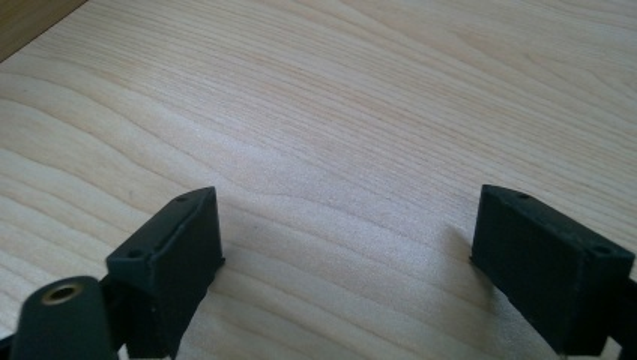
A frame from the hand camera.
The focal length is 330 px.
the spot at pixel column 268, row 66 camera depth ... 0.14m
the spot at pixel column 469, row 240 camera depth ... 0.11m
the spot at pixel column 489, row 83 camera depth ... 0.14m
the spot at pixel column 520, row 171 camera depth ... 0.12m
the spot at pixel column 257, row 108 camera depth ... 0.13m
